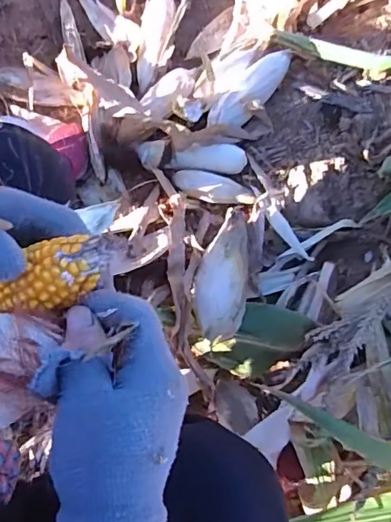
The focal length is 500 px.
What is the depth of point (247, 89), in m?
0.857
